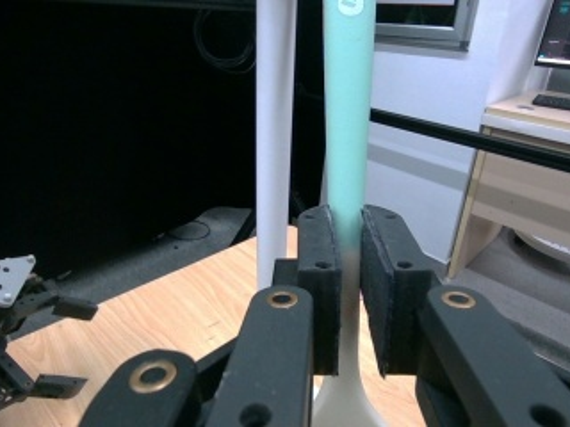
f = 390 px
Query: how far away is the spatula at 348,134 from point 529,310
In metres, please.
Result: The distance from point 529,310 to the spatula at 348,134 is 1.65 metres.
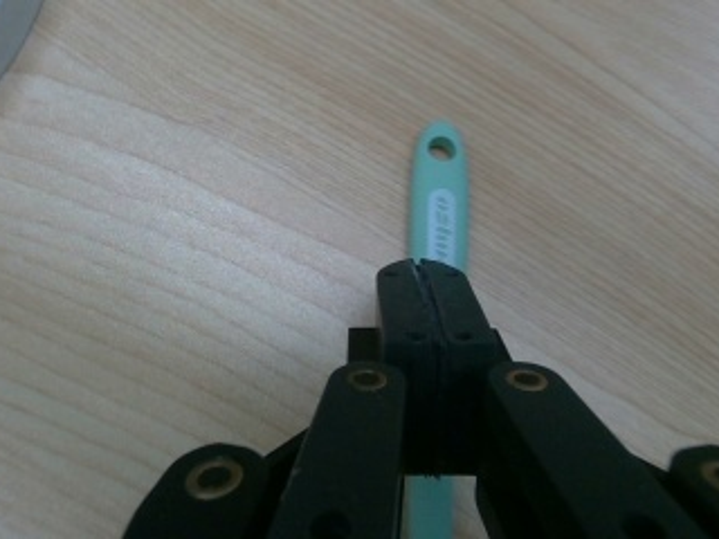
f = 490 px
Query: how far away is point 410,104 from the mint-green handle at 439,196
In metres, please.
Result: The distance from the mint-green handle at 439,196 to point 410,104 is 0.03 metres.
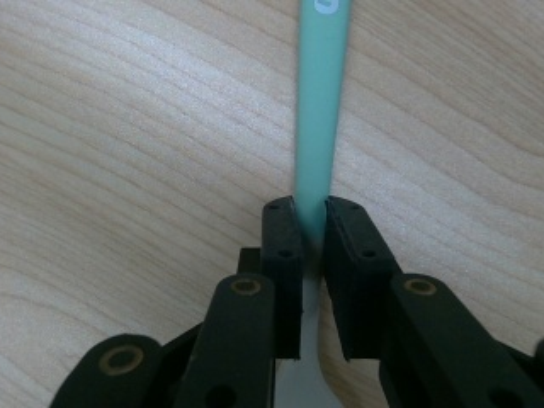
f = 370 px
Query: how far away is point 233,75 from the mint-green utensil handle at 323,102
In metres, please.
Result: The distance from the mint-green utensil handle at 323,102 to point 233,75 is 0.04 metres.
